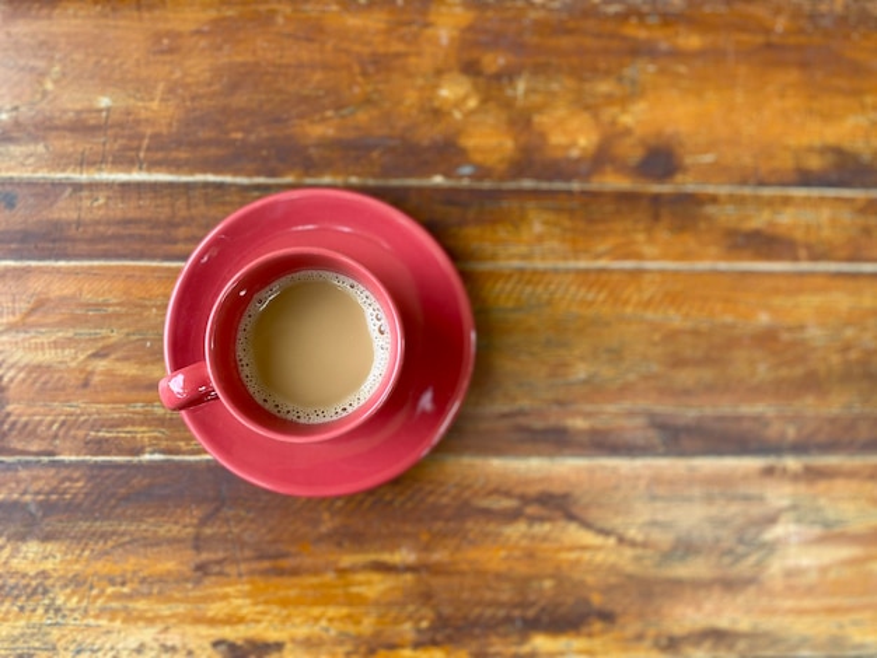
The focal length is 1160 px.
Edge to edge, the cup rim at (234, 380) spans 8.7 cm.
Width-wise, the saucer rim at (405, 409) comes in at 14.5 cm.
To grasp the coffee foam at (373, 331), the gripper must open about 7.1 cm.
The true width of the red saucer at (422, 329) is 14.3 cm.
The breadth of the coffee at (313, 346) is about 7.2 cm.
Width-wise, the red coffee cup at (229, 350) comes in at 8.3 cm.
